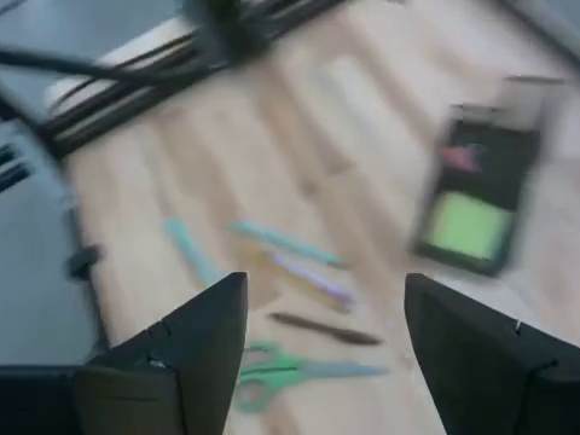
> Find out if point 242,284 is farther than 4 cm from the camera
Yep.
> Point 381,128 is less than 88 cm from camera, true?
Yep.
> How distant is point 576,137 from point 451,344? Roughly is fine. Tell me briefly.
They're about 55 cm apart.
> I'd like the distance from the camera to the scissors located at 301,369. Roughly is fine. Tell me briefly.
I'd say 45 cm.
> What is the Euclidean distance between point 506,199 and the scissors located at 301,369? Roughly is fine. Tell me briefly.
My estimate is 32 cm.
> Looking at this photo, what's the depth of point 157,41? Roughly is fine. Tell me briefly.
74 cm from the camera.
